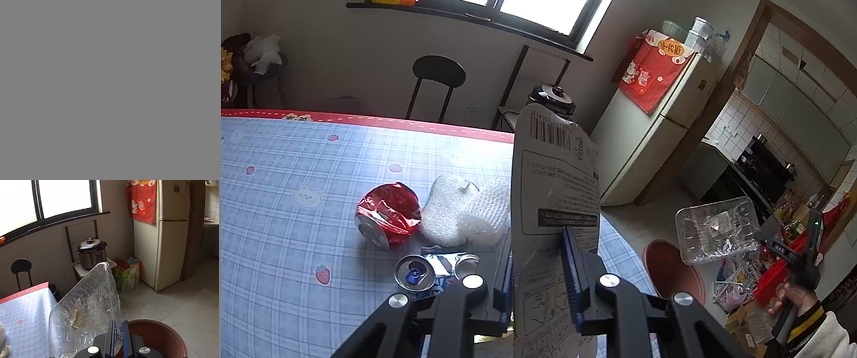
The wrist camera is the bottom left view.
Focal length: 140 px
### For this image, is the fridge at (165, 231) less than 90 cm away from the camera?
no

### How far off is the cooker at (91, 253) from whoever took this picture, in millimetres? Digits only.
1210

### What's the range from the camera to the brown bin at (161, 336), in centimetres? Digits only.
39.2

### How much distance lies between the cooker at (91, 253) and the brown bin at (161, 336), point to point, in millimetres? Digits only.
961

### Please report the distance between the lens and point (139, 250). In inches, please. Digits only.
64.6

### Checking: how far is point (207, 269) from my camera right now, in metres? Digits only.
1.960

